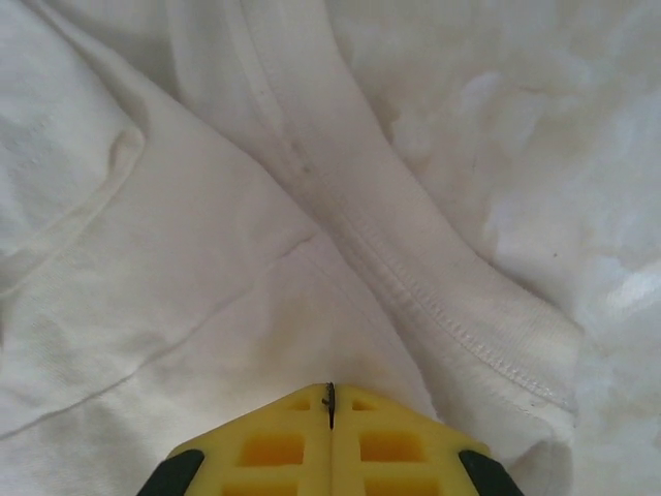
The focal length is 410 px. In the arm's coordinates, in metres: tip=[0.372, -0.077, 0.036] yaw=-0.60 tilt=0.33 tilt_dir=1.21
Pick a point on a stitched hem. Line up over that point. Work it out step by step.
Stitched hem: at (434, 311)
Spot straight below the gripper: (340, 359)
Error right in the picture ≈ 0.026 m
Error up in the picture ≈ 0.017 m
Picture right, in the arm's axes = (cos(yaw), sin(yaw)) = (cos(-0.60), sin(-0.60)) = (0.825, -0.565)
Picture up, in the arm's axes = (-sin(yaw), cos(yaw)) = (0.565, 0.825)
Move = error right * picture right + error up * picture up = 0.026 * (0.825, -0.565) + 0.017 * (0.565, 0.825) = (0.031, -0.001) m
Goal = tip + move = (0.372, -0.077) + (0.031, -0.001) = (0.403, -0.078) m
Distance to move = sqrt(0.031^2 + (-0.001)^2) = 0.031 m
Lined up before moving (within 0.02 m)? 0.031 >= 0.02, so no
